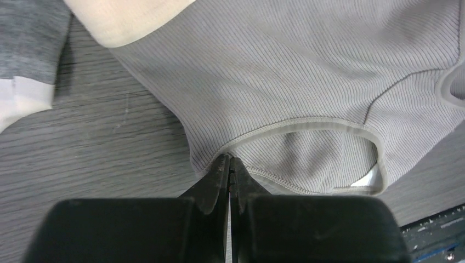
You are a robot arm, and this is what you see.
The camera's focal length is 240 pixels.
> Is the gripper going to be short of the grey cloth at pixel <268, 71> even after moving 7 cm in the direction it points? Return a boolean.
false
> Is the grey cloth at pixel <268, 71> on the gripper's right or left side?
right
